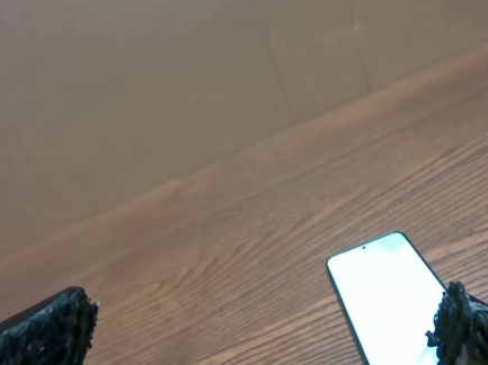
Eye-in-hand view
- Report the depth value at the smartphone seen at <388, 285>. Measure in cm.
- Somewhere near 29.4 cm.
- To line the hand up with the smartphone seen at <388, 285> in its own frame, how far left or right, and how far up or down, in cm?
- It's 9.6 cm right and 13.5 cm down in the gripper's frame.
